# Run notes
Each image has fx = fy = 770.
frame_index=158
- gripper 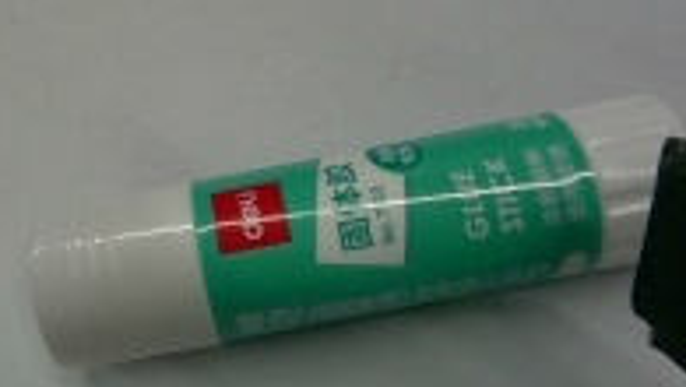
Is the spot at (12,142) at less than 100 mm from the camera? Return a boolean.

False

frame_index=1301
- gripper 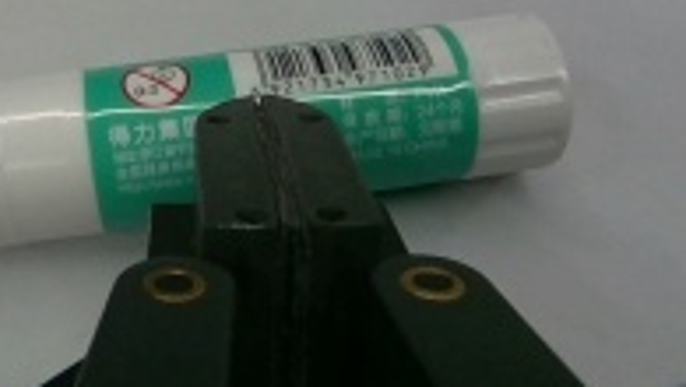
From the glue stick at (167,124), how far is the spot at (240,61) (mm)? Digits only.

15

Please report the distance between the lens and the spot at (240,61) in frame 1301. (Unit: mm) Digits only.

104

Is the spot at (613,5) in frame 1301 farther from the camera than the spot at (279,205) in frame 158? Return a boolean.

True

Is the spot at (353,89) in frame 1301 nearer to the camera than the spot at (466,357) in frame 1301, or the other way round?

spot at (466,357) in frame 1301

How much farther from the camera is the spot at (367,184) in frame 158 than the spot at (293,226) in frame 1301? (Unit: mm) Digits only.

38

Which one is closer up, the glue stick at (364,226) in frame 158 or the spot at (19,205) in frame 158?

glue stick at (364,226) in frame 158

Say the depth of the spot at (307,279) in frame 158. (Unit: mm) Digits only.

114

